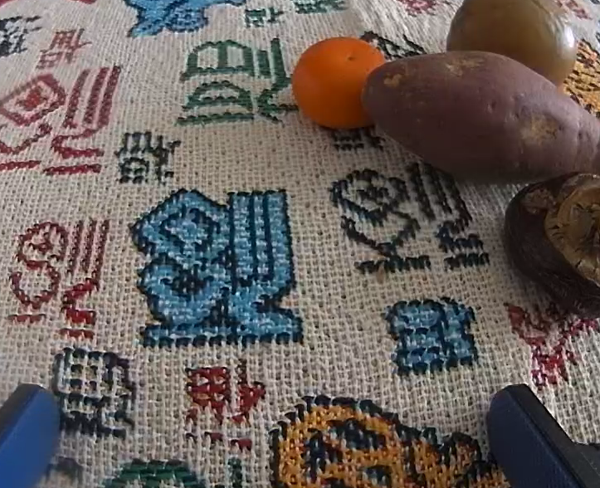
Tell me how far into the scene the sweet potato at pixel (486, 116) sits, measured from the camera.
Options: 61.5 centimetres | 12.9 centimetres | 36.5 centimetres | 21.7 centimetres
12.9 centimetres
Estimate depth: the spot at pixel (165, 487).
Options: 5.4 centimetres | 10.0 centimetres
10.0 centimetres
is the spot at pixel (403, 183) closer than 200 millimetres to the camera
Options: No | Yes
Yes
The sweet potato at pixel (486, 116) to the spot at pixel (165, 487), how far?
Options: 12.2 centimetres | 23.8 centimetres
12.2 centimetres
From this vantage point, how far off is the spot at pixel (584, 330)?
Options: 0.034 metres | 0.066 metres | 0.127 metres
0.127 metres
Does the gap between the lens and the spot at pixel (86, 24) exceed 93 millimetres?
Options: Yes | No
Yes
